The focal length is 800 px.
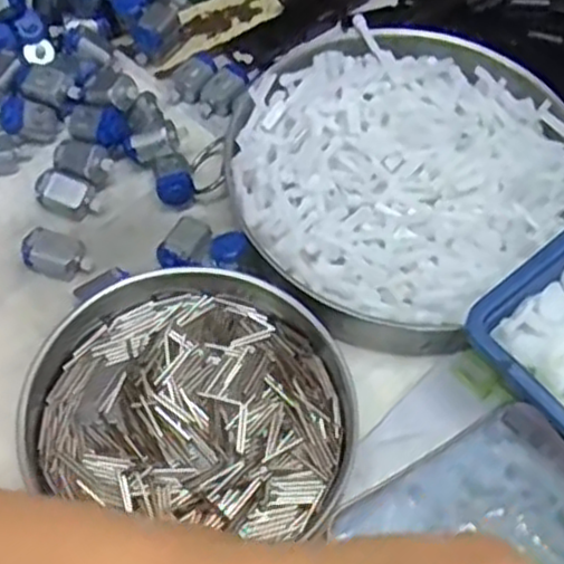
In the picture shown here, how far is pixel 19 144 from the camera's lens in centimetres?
41.3

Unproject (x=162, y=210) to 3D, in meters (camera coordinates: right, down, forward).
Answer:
(-0.061, -0.037, 0.408)

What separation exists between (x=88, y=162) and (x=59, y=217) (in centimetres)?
3.1

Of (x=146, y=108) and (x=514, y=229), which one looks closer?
(x=514, y=229)

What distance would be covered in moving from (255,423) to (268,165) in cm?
12.9

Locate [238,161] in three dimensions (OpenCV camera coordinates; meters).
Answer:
(-0.021, -0.059, 0.391)

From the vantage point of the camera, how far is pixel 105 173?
1.337 ft

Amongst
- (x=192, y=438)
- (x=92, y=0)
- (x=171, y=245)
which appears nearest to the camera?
(x=192, y=438)

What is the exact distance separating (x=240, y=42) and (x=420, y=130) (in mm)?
134

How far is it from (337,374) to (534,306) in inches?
3.42

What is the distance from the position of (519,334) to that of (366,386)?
0.07 m

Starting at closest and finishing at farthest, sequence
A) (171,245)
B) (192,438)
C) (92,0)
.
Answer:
(192,438), (171,245), (92,0)

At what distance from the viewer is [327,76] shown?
0.42 metres

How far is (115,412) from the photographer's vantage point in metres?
0.35

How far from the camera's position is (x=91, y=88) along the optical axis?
41.3 centimetres

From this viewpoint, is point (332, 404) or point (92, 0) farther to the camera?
point (92, 0)

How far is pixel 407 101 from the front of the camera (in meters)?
0.42

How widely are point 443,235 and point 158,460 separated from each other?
0.16 m

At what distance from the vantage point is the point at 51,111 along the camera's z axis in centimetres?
42.2

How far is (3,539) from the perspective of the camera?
22.3 centimetres

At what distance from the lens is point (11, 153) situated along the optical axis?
0.41 metres

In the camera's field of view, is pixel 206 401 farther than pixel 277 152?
No

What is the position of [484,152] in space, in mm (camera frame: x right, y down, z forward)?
(100, -64, 398)
